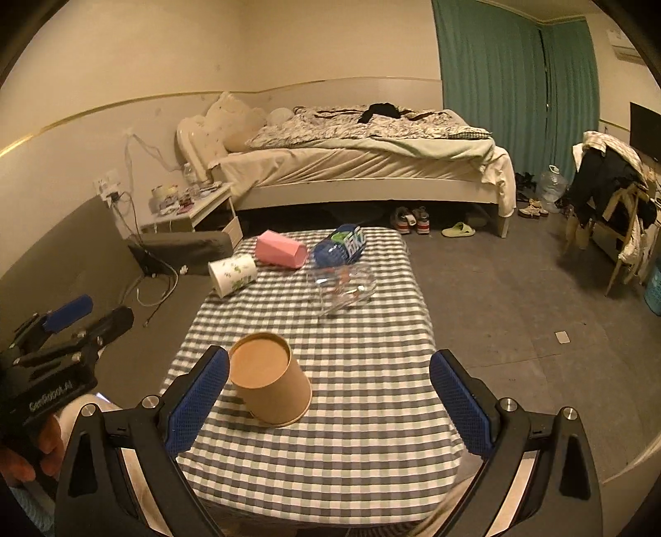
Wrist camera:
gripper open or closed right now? The gripper in front is open, with its two blue-padded jaws spread wide apart.
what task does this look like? Probably picking up or arranging cups
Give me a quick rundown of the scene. It's a bedroom with a table in front covered in a black and white checked cloth, holding several cups and containers. Behind it are an unmade bed, a small nightstand and teal curtains, with a sofa on the left and a chair piled with clothes on the right. Dark gripper jaws with blue pads frame the bottom of the view.
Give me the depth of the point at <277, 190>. About 1.461 metres from the camera.
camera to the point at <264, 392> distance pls Roughly 0.225 metres.
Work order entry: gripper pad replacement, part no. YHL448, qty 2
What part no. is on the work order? The part number is YHL448.
